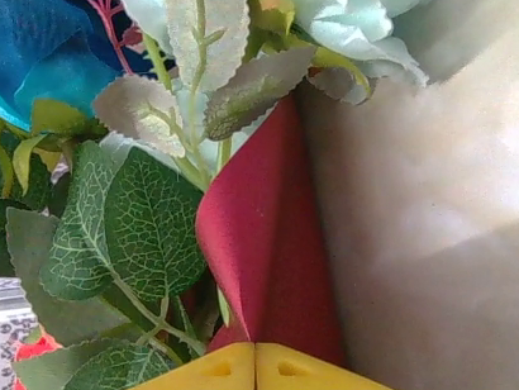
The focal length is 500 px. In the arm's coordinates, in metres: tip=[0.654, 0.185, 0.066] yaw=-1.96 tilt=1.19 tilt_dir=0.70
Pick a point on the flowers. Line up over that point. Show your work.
Flowers: pixel (33, 37)
Where the gripper would land: (438, 335)
Error right in the picture ≈ -0.063 m
Error up in the picture ≈ 0.075 m
Picture right, in the arm's axes = (cos(yaw), sin(yaw)) = (cos(-1.96), sin(-1.96)) = (-0.379, -0.925)
Picture up, in the arm's axes = (-sin(yaw), cos(yaw)) = (0.925, -0.379)
Move = error right * picture right + error up * picture up = -0.063 * (-0.379, -0.925) + 0.075 * (0.925, -0.379) = (0.093, 0.030) m
Target = tip + move = (0.654, 0.185) + (0.093, 0.030) = (0.747, 0.215) m
Distance to move = sqrt(0.093^2 + 0.030^2) = 0.098 m
Lined up before the move (within 0.02 m)? 0.098 >= 0.02, so no
